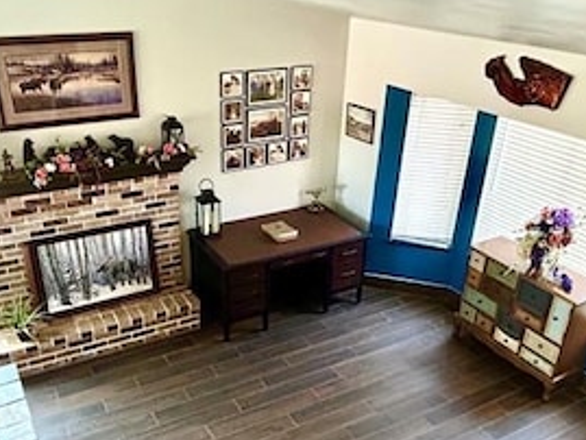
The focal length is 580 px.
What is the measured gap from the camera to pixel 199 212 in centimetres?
474

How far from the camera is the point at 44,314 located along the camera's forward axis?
4.29 metres

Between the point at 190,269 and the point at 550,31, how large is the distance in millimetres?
3589

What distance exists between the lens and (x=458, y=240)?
5.21 m

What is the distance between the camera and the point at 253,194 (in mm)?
5054

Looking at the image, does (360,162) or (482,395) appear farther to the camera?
(360,162)

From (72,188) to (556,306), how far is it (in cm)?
346

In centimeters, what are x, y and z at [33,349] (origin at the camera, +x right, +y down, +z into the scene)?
(-191, 96, 409)

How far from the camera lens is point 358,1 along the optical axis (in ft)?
8.42

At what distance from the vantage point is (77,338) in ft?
13.9

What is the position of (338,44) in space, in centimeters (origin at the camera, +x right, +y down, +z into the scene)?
(36, -145, 496)

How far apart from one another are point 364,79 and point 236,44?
3.75ft

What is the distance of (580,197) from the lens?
4267 millimetres

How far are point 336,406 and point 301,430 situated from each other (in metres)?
0.35

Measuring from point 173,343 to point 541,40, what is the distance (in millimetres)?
3394

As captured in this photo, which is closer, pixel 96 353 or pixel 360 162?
pixel 96 353

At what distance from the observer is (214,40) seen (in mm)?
4360

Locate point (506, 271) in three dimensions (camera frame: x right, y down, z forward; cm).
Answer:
(154, 39, 436)

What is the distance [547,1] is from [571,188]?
11.3 feet

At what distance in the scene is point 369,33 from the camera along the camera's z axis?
15.6 ft

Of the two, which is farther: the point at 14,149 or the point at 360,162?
the point at 360,162
